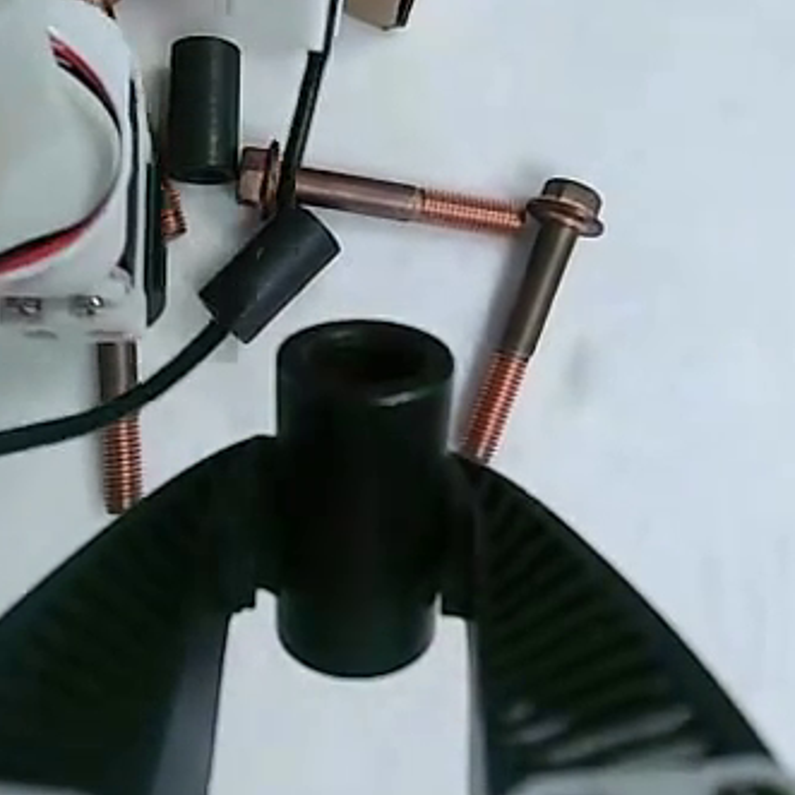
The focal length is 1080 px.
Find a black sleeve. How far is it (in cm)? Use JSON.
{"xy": [366, 392], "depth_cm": 11.5}
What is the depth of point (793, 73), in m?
0.29
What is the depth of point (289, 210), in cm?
26.2
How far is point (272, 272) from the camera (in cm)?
25.7
